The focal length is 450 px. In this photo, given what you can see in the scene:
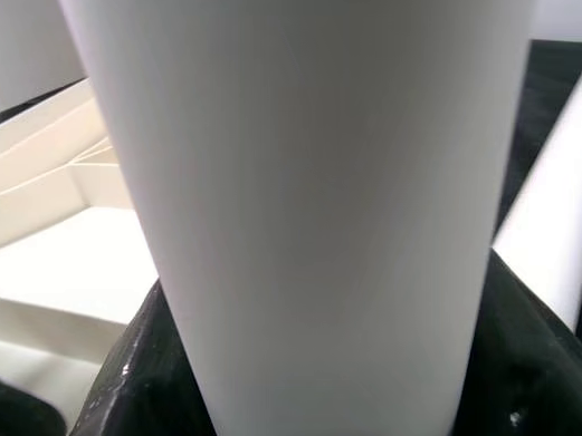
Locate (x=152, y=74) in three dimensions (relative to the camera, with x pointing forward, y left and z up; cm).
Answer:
(4.5, 1.4, 1.5)

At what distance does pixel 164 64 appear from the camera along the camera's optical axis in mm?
44

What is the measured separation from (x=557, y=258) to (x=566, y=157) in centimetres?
9.6

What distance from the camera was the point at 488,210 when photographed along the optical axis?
57mm

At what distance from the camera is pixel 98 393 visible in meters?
0.060

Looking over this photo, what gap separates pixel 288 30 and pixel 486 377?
5.2 cm

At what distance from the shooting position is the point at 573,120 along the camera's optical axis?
12.57 inches

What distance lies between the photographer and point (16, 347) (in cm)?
24.0

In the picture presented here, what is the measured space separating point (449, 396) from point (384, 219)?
0.093 feet

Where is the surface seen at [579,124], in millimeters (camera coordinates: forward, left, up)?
(315, -200, 65)

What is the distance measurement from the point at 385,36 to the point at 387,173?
1.4cm

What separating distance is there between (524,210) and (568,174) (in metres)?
0.049

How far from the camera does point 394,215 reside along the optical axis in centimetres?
5.1

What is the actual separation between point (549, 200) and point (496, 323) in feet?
0.691

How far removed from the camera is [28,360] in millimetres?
231

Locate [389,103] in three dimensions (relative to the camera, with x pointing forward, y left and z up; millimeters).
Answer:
(45, -10, 12)

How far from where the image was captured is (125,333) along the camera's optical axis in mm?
69

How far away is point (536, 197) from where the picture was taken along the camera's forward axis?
0.805ft
